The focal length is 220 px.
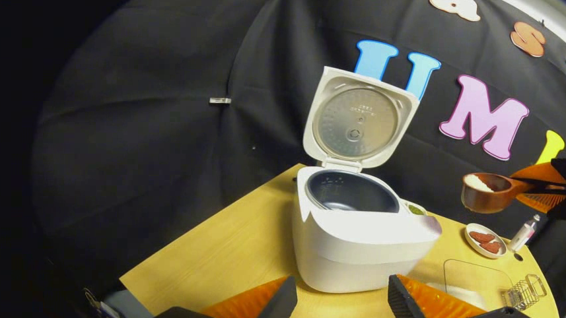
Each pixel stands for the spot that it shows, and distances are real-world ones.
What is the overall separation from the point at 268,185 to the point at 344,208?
0.935ft

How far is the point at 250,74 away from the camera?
88.9cm

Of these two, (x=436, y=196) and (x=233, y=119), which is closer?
(x=436, y=196)

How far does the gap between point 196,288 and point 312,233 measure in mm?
255

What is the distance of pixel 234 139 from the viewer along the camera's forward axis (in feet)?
3.210

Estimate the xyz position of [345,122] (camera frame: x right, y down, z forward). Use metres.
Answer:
(0.137, -0.097, 0.460)

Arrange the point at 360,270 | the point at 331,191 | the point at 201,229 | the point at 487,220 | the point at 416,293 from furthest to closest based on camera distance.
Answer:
the point at 487,220 → the point at 331,191 → the point at 201,229 → the point at 360,270 → the point at 416,293

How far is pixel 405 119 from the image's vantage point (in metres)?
0.430

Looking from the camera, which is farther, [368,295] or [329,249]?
[368,295]

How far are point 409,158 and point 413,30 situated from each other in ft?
2.007

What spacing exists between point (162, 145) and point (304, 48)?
0.704 m

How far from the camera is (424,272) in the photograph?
0.350 meters

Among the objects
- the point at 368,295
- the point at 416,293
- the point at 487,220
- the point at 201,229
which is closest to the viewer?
the point at 416,293

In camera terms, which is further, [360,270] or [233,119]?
[233,119]

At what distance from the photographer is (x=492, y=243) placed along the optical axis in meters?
0.410

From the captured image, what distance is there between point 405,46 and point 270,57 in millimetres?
559

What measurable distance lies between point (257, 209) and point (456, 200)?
0.789 meters

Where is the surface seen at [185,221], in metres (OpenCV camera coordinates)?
(-0.499, 0.319, 0.930)

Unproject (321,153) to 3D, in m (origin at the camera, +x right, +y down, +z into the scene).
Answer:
(0.092, -0.016, 0.499)

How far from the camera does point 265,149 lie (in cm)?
97.9

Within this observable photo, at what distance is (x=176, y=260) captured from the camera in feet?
1.130

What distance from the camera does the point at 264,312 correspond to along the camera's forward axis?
8.8cm

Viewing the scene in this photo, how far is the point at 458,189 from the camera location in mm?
633
